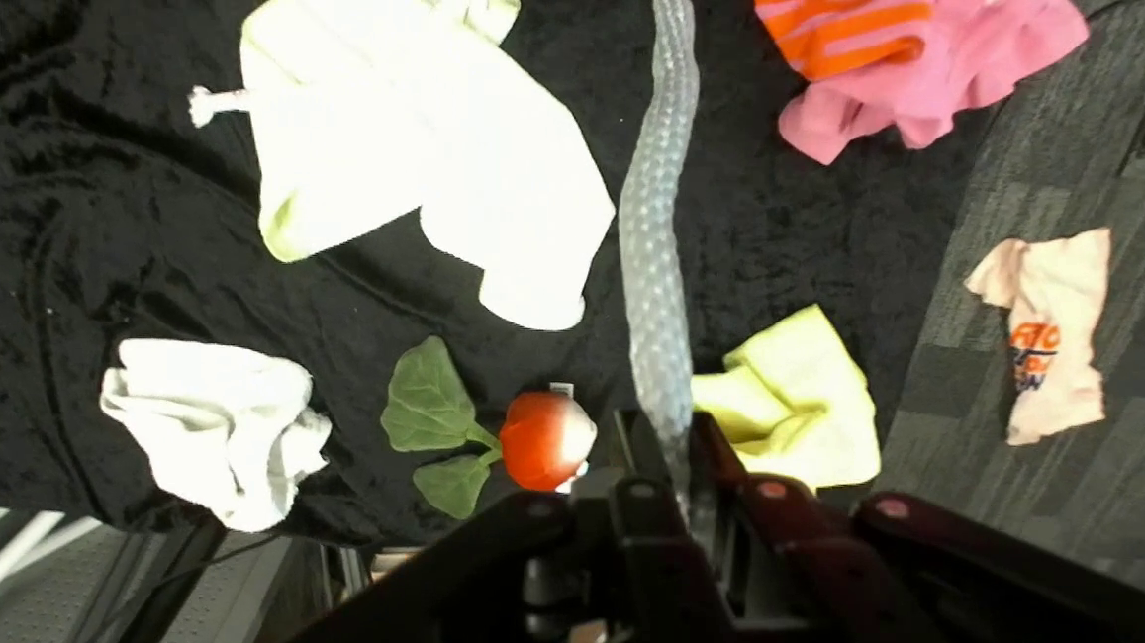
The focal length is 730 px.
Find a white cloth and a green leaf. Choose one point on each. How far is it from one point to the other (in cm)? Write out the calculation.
White cloth: pixel (208, 399), depth ≈ 61.9 cm
Green leaf: pixel (449, 481), depth ≈ 67.5 cm
Gap in the image plane ≈ 21.4 cm
Depth gap = 67.5 − 61.9 = 5.6 cm
Straight-line distance = √(gap in the image plane² + depth gap²) = √(21.4² + 5.6²) = 22.1 cm
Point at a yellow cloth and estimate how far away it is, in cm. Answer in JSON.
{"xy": [789, 404], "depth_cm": 57.1}
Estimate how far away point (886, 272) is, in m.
0.533
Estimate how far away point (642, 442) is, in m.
0.150
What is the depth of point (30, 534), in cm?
134.9
